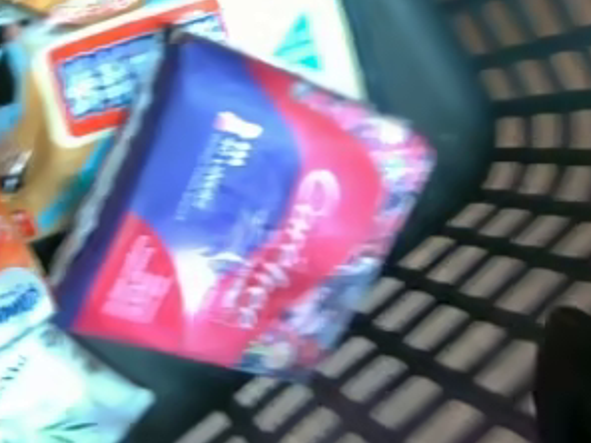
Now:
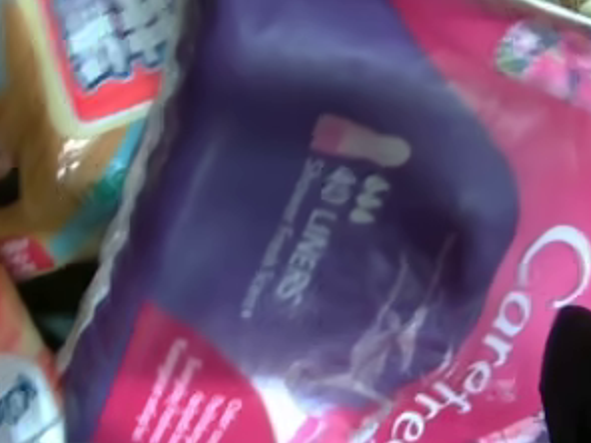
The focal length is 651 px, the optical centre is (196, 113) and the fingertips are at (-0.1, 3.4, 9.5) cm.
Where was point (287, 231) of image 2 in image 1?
[201, 169]
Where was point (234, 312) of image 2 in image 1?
[172, 216]
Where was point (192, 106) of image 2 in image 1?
[158, 112]
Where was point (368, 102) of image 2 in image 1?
[240, 110]
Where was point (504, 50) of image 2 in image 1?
[293, 91]
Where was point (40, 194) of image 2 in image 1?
[39, 184]
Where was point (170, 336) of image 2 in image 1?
[137, 233]
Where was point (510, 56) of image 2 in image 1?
[295, 93]
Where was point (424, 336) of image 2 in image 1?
[263, 223]
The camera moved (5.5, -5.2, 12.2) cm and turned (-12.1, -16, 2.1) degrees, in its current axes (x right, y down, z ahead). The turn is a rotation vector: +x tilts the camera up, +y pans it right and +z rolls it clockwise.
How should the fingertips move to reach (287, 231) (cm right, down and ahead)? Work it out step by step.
In image 1: (201, 169)
Lens distortion: small
Corrected for the turn = (201, 169) rotated by (12.1, 16, -2.1) degrees = (389, 26)
Disparity in y = 26 - 231 = -205 px
Pixels from centre = 26 - 113 = -87 px
Depth = (focal length * move down - pixels from centre * move ahead) / disparity = (651 * (-5.2) - (-87) * 12.2) / (-205) = (-3385.2 - (-1061.4)) / (-205) = -2323.8 / (-205) = 11.3 cm
Right of the camera = (x - centre x) * depth / focal length = (287 - 196) * 11.3 / 651 = 1.6 cm
Down from the camera = (y - centre y) * depth / focal length = (231 - 113) * 11.3 / 651 = 2.0 cm
From the fingertips = (right, down, depth) - fingertips = (1.6, 2.0, 11.3) - (-0.1, 3.4, 9.5) = (1.7, -1.4, 1.8) cm
Between the fingers? no
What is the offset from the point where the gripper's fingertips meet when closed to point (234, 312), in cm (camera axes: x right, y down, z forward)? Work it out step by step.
In image 1: (172, 216)
Lens distortion: small
Corrected for the turn = (172, 216) rotated by (12.1, 16, -2.1) degrees = (358, 75)
Disparity in y = 75 - 312 = -237 px
Pixels from centre = 75 - 113 = -38 px
Depth = (focal length * move down - pixels from centre * move ahead) / disparity = (651 * (-5.2) - (-38) * 12.2) / (-237) = (-3385.2 - (-463.6)) / (-237) = -2921.6 / (-237) = 12.3 cm
Right of the camera = (x - centre x) * depth / focal length = (234 - 196) * 12.3 / 651 = 0.7 cm
Down from the camera = (y - centre y) * depth / focal length = (312 - 113) * 12.3 / 651 = 3.8 cm
From the fingertips = (right, down, depth) - fingertips = (0.7, 3.8, 12.3) - (-0.1, 3.4, 9.5) = (0.8, 0.4, 2.8) cm
Between the fingers? no
